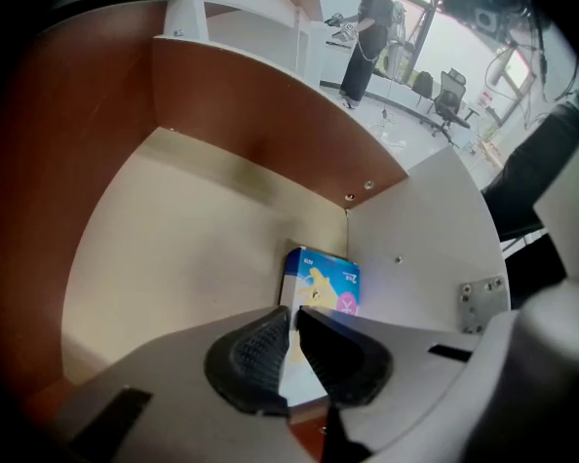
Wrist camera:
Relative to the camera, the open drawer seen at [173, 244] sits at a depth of 10.3 cm.
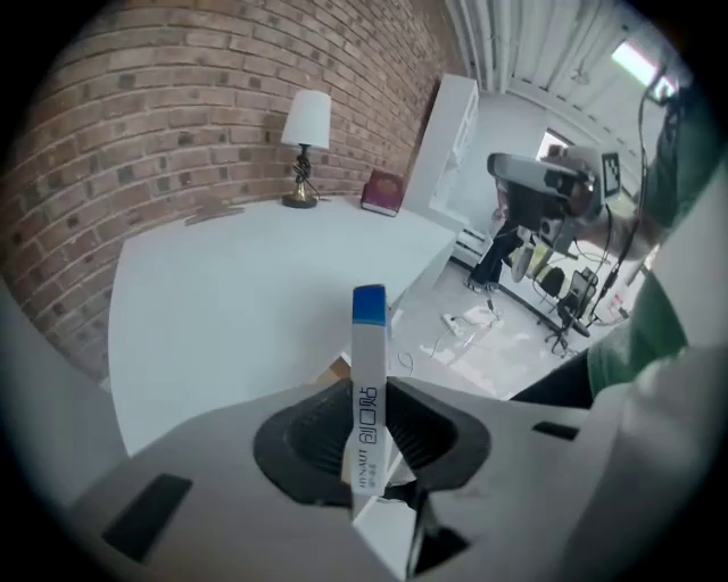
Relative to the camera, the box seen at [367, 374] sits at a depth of 9.8 cm.
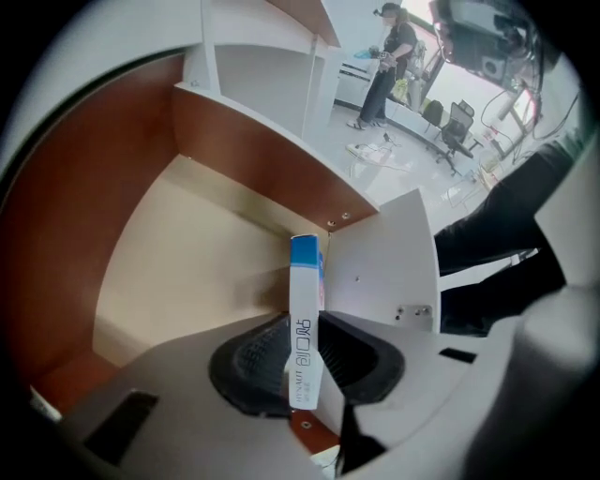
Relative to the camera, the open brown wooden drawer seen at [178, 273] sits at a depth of 12.5 cm.
